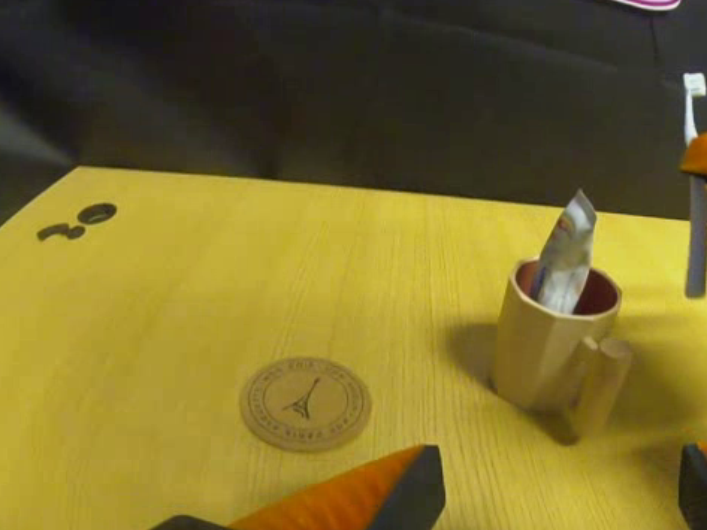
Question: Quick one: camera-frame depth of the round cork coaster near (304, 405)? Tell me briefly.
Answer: 317 millimeters or so.

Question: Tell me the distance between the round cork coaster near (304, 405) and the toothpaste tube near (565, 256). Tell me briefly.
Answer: It comes to 206 millimeters.

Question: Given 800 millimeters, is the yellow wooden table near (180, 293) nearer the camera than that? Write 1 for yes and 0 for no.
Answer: 1

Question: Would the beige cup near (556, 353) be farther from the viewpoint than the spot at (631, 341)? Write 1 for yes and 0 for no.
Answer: 0

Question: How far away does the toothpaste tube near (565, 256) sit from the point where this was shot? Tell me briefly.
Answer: 259 millimeters from the camera.

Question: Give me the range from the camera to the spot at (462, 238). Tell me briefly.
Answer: The camera is 514 millimeters from the spot at (462, 238).

